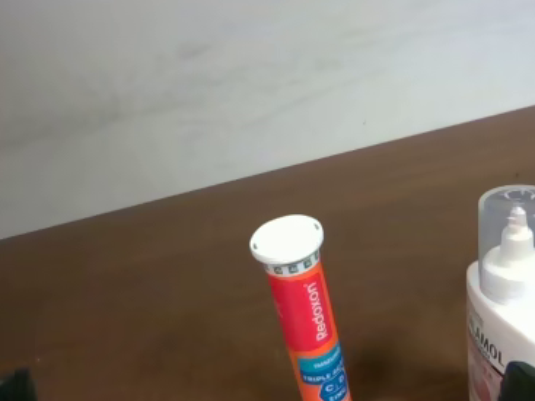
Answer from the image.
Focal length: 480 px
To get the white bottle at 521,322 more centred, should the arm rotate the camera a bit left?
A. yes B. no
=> B
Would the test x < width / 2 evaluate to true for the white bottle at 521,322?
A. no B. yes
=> A
